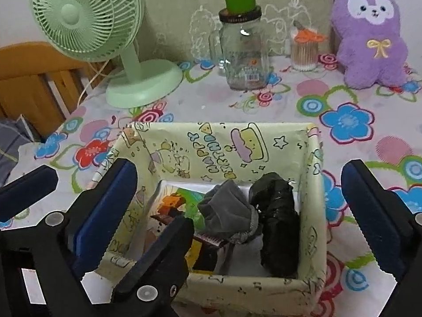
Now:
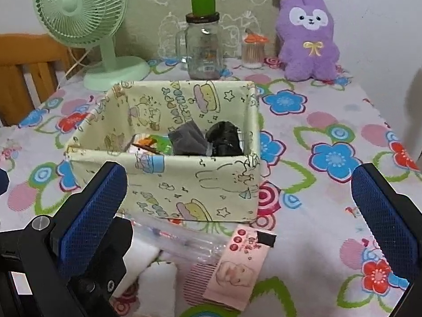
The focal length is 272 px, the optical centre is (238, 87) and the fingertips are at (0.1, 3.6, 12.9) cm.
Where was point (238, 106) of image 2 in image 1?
[292, 153]
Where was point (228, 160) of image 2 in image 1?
[281, 286]
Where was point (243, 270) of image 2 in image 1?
out of view
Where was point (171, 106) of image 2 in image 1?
[202, 154]
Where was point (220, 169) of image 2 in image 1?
[271, 296]
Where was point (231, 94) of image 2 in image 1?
[283, 141]
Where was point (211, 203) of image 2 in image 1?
[256, 307]
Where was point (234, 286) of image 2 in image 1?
out of view
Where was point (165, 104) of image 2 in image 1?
[195, 152]
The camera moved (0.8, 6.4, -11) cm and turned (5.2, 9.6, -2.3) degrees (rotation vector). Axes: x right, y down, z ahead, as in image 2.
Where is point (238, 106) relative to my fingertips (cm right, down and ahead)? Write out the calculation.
In image 1: (292, 153)
Lens distortion: small
Corrected for the turn = (292, 153) rotated by (-5.2, -9.6, 2.3) degrees = (243, 180)
Disparity in y = 180 - 106 = 74 px
Pixels from centre = 180 - 87 = 93 px
Depth = (focal length × move down - pixels from centre × move ahead) / disparity = (272 × 6.4 - 93 × (-11)) / 74 = (1740.8 - (-1023)) / 74 = 2763.8 / 74 = 37.3 cm
Right of the camera = (x - centre x) × depth / focal length = (238 - 238) × 37.3 / 272 = 0.0 cm
Down from the camera = (y - centre y) × depth / focal length = (106 - 87) × 37.3 / 272 = 2.6 cm
Offset = (right, down, depth) - fingertips = (0.0, 2.6, 37.3) - (0.1, 3.6, 12.9) = (-0.1, -1.0, 24.4) cm
Between the fingers? no
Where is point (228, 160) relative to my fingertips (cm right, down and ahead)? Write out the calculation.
In image 1: (281, 286)
Lens distortion: too large to triangulate
Estimated depth ≈ 22.3 cm
Right of the camera = (x - centre x) × depth / focal length = (228 - 238) × 22.3 / 272 = -0.8 cm
Down from the camera = (y - centre y) × depth / focal length = (160 - 87) × 22.3 / 272 = 6.0 cm
Offset = (right, down, depth) - fingertips = (-0.8, 6.0, 22.3) - (0.1, 3.6, 12.9) = (-0.9, 2.4, 9.4) cm
Between the fingers? no
